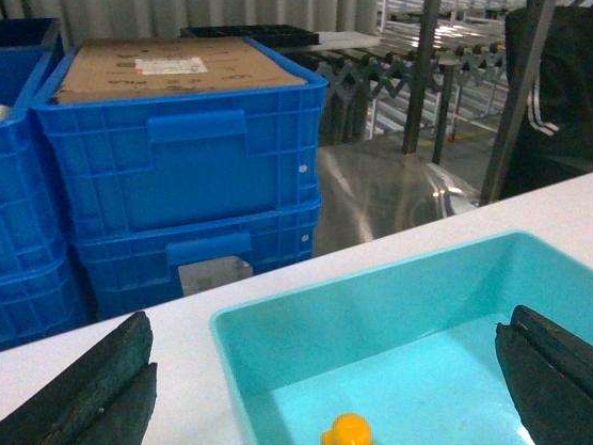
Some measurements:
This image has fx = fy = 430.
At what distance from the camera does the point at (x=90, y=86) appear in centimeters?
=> 48.8
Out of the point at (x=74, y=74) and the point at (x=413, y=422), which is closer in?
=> point at (x=413, y=422)
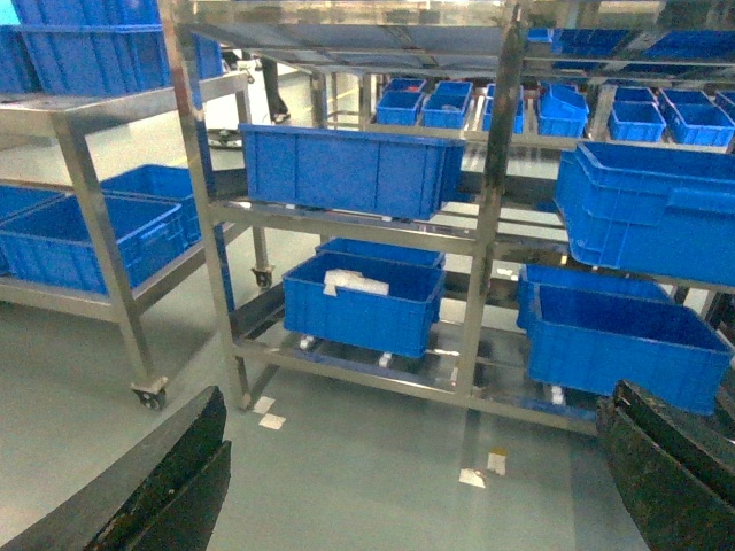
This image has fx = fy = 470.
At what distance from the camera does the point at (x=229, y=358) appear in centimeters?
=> 130.8
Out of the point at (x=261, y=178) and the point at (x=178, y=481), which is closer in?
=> point at (x=178, y=481)
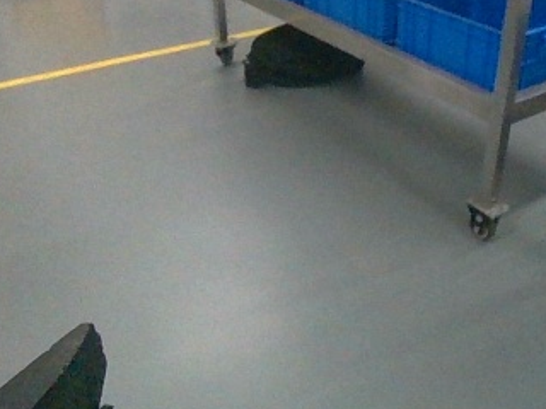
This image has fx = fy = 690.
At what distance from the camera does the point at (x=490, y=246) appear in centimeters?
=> 172.9
